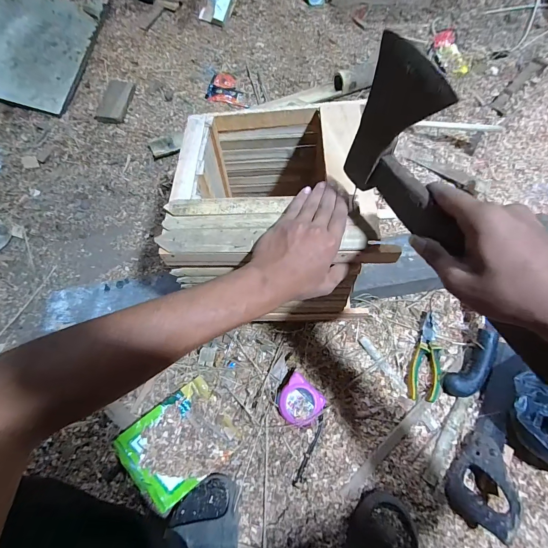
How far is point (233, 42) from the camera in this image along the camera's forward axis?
3.435 feet

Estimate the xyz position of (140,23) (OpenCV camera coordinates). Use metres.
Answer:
(-0.418, -0.787, 0.988)

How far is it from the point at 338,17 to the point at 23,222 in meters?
1.203

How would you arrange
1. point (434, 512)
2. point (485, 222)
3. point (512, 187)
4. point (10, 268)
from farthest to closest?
point (512, 187)
point (10, 268)
point (434, 512)
point (485, 222)

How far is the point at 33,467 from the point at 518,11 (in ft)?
6.093

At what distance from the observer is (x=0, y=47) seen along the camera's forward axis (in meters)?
0.892

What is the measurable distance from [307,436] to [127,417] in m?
0.333

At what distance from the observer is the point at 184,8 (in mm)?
1052

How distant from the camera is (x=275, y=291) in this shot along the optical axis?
12.72 inches

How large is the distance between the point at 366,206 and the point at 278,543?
1.801 ft

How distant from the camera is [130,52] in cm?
94.7

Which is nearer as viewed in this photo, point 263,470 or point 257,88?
point 263,470

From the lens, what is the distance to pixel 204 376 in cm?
60.8

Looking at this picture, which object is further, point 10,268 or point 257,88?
point 257,88

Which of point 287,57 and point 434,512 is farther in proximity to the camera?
point 287,57

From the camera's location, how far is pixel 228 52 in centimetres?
102.9

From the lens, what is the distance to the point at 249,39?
1.063m

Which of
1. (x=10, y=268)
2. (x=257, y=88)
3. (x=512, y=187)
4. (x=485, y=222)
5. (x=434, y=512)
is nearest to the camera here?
(x=485, y=222)

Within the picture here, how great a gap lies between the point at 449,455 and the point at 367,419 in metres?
0.149

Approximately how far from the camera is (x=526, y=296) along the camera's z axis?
203 mm

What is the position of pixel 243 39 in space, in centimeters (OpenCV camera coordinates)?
(-10.3, -78.6, 105.7)

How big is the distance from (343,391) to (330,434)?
0.265 ft

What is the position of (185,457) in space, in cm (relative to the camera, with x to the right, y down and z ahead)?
(-15.3, 31.7, 54.4)
